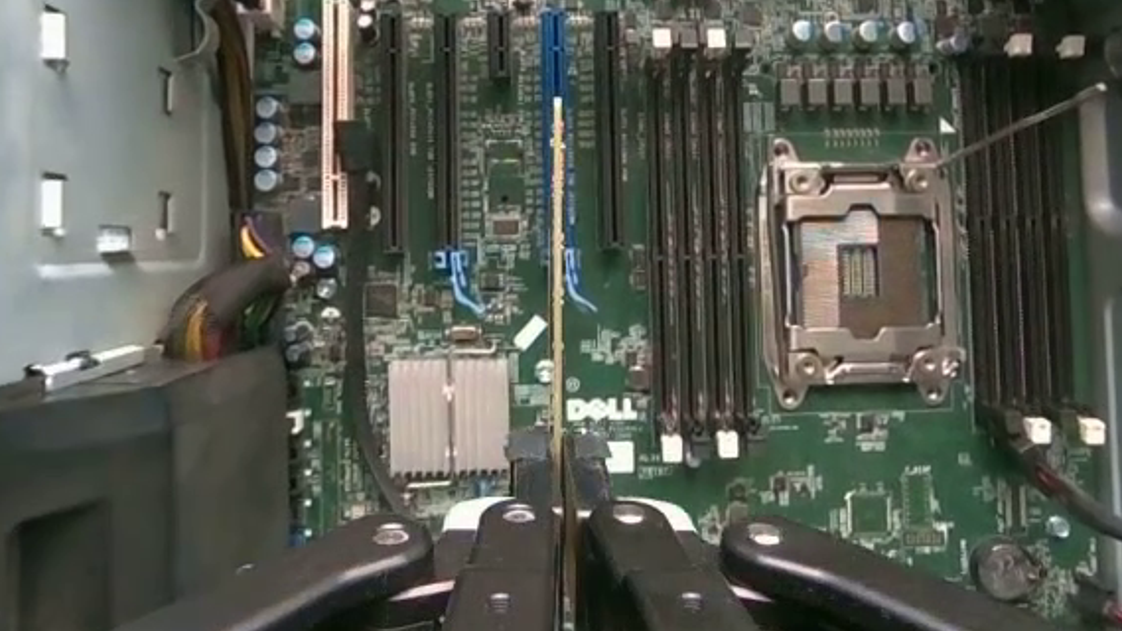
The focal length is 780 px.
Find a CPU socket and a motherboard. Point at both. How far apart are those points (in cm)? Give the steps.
CPU socket: pixel (858, 247), depth ≈ 29.6 cm
Motherboard: pixel (805, 304), depth ≈ 29.5 cm
Gap across the image ≈ 3.0 cm
Depth gap = 29.6 - 29.5 = 0.1 cm
Straight-line distance = √(gap across the image² + depth gap²) = √(3.0² + 0.1²) = 3.0 cm
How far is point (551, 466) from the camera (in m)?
0.134
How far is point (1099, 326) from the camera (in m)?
0.295
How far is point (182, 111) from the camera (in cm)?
25.2
